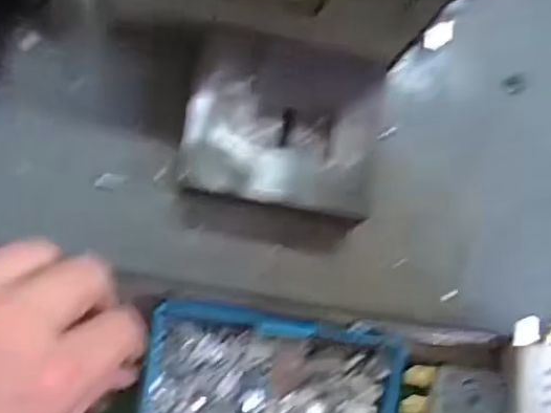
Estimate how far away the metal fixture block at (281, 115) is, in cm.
26.8
